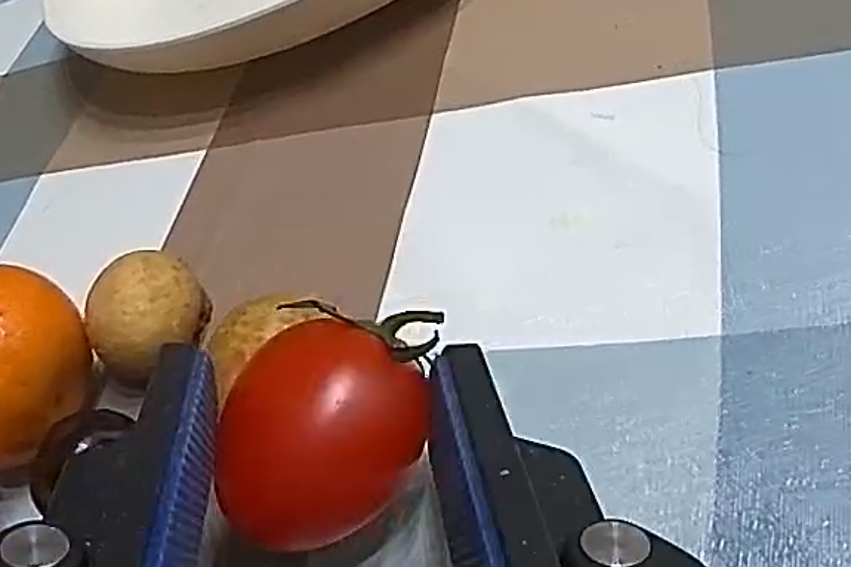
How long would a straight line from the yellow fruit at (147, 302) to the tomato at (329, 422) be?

About 2.4 inches

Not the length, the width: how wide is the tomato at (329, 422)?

About 1.0 inches

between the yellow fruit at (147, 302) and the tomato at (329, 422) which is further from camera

The yellow fruit

